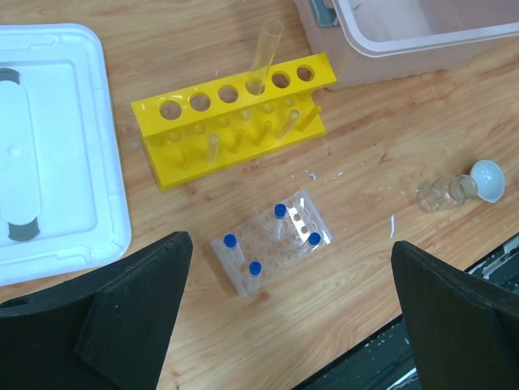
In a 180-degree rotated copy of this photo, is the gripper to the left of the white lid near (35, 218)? yes
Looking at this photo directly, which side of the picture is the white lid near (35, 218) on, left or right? left
